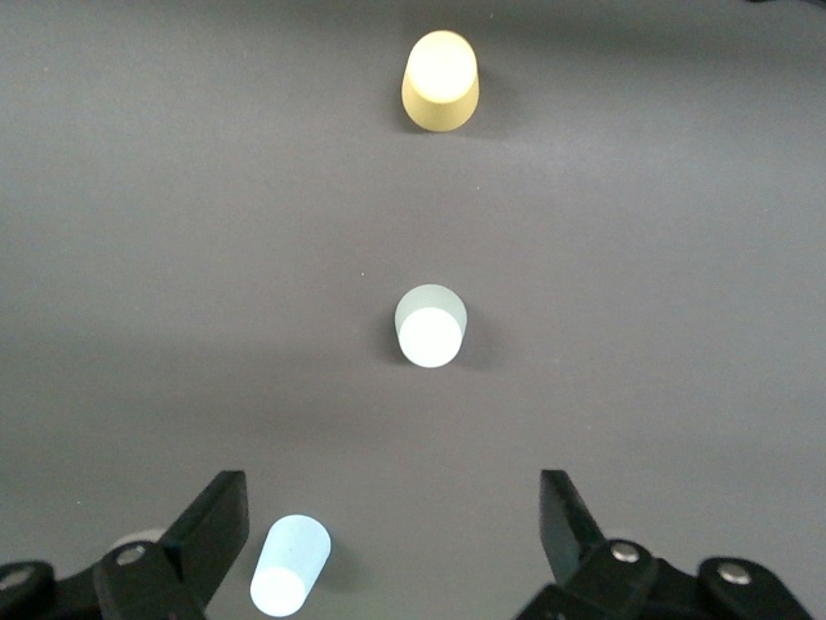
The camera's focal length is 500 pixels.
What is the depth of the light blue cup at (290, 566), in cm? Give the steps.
True span ≈ 6.7 cm
Edge pixels: (261, 552), (317, 580)
Span in the image = sqrt((317 - 261)^2 + (580 - 552)^2) = 63 px
Distance = focal length * true span / span in the image = 500 * 6.7 / 63 = 53.2 cm
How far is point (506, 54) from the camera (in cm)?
48.7
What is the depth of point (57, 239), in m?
0.532
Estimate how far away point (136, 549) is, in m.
0.104
